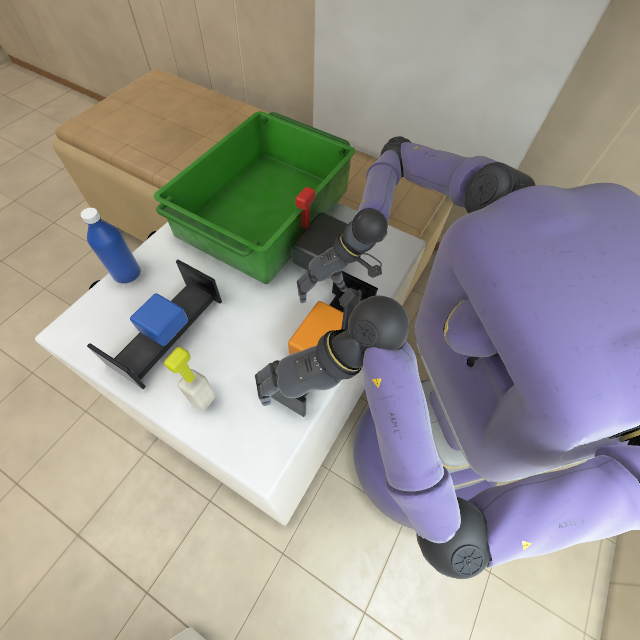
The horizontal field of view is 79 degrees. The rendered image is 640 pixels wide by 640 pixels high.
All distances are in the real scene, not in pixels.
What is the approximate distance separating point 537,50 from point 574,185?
62.8 cm

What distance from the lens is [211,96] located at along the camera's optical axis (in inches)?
80.25

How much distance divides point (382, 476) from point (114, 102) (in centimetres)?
220.2

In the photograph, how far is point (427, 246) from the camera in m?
1.68

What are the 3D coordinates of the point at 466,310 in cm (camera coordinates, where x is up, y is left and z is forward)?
(1.7, -25.8, 67.7)

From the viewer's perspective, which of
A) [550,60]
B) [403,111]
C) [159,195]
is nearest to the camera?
[159,195]

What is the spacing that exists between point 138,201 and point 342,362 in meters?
1.74

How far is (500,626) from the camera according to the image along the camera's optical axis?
1.36 metres

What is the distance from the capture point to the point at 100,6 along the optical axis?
2259 mm

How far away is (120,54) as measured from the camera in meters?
2.47

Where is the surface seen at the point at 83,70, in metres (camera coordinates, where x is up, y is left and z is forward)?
(1.806, 1.712, 2.786)

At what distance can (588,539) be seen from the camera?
461mm

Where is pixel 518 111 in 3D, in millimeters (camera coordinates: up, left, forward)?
(740, -705, 1367)

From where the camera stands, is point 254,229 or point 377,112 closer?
point 254,229

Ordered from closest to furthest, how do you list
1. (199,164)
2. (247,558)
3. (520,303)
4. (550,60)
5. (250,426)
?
1. (520,303)
2. (250,426)
3. (199,164)
4. (550,60)
5. (247,558)

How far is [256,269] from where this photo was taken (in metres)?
1.01

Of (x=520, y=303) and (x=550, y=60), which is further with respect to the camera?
(x=550, y=60)

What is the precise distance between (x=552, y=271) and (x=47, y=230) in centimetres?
260.7

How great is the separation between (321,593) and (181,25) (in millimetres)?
2757

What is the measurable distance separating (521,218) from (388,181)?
1.070 feet

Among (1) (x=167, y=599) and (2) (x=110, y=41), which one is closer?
(1) (x=167, y=599)

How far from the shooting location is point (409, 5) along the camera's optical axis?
1.30 metres

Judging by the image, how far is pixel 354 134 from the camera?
5.861 ft
